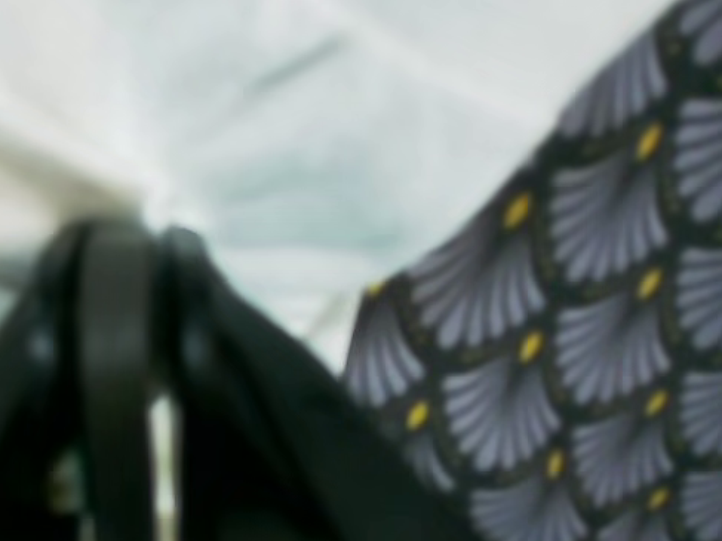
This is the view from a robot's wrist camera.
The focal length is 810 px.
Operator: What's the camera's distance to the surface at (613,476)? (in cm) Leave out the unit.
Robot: 18.9
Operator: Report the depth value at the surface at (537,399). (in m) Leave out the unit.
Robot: 0.168
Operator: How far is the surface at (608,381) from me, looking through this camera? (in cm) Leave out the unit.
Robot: 17.6
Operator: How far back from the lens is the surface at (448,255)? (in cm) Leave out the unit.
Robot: 14.3
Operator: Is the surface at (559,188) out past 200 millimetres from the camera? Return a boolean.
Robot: false
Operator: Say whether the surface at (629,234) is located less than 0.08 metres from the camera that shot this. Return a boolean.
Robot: false
